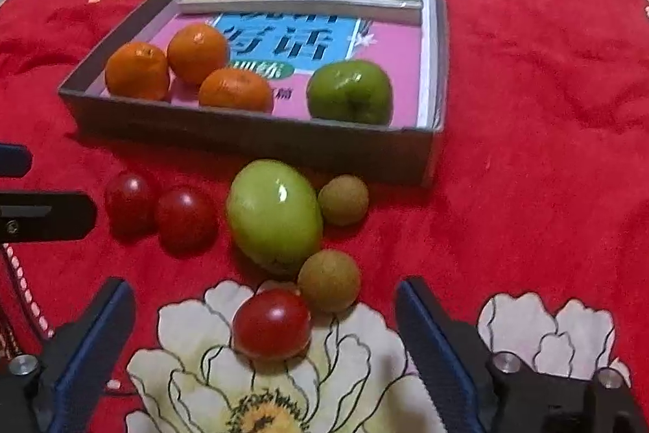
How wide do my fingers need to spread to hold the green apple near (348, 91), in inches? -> It measures about 1.5 inches.
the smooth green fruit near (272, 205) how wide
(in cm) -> Just about 4.6 centimetres.
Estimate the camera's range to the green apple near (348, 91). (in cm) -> The camera is 16.8 centimetres from the green apple near (348, 91).
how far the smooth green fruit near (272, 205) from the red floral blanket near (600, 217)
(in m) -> roughly 0.160 metres
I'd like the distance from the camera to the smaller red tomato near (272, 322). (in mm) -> Its depth is about 138 millimetres.
